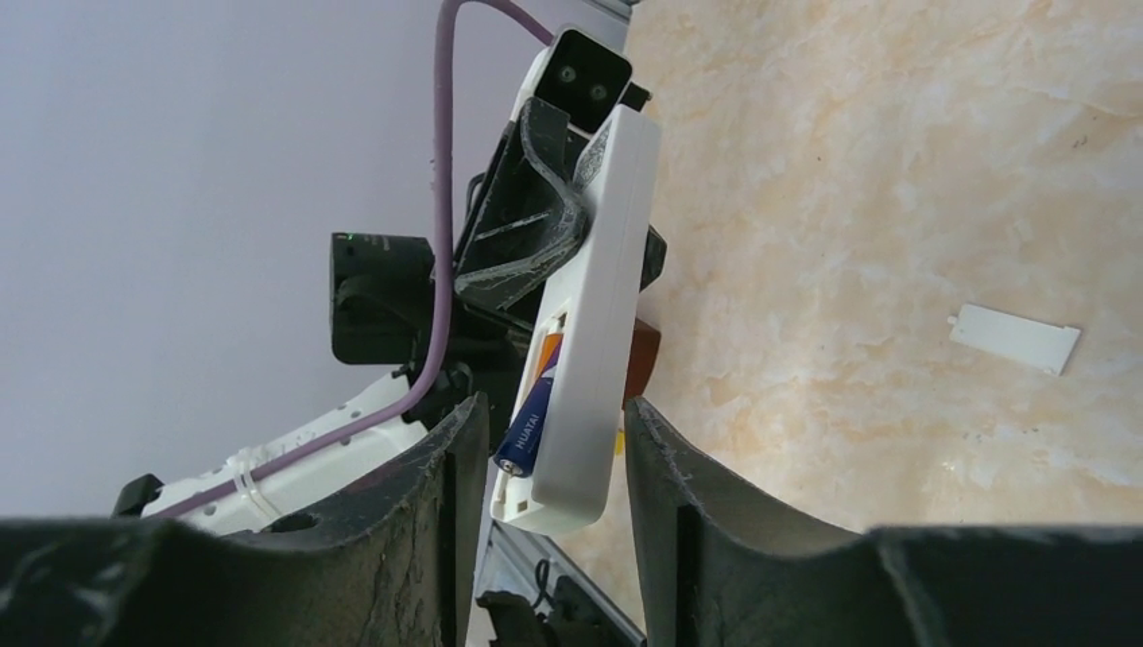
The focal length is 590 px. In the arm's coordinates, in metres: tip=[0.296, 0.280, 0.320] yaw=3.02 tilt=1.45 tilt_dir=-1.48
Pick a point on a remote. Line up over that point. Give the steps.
Remote: pixel (592, 309)
Where the gripper would land: (559, 408)
Offset right in the image ≈ 0.003 m
Offset up in the image ≈ 0.030 m
Image right, in the arm's axes = (cos(yaw), sin(yaw)) = (cos(3.02), sin(3.02)) = (-0.993, 0.121)
Image up, in the arm's axes = (-sin(yaw), cos(yaw)) = (-0.121, -0.993)
Move = offset right * image right + offset up * image up = 0.003 * (-0.993, 0.121) + 0.030 * (-0.121, -0.993) = (-0.007, -0.029) m
Target = tip + move = (0.296, 0.280) + (-0.007, -0.029) = (0.289, 0.251) m
Distance to move = sqrt((-0.007)^2 + (-0.029)^2) = 0.030 m
Lined up before the move (within 0.02 m)? 0.030 >= 0.02, so no
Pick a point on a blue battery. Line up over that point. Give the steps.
Blue battery: pixel (524, 429)
Where the gripper would land: (559, 408)
Offset right in the image ≈ -0.007 m
Offset up in the image ≈ -0.005 m
Image right, in the arm's axes = (cos(yaw), sin(yaw)) = (cos(3.02), sin(3.02)) = (-0.993, 0.121)
Image up, in the arm's axes = (-sin(yaw), cos(yaw)) = (-0.121, -0.993)
Move = offset right * image right + offset up * image up = -0.007 * (-0.993, 0.121) + (-0.005) * (-0.121, -0.993) = (0.008, 0.004) m
Target = tip + move = (0.296, 0.280) + (0.008, 0.004) = (0.304, 0.284) m
Distance to move = sqrt(0.008^2 + 0.004^2) = 0.009 m
Lined up before the move (within 0.02 m)? 0.009 < 0.02, so yes
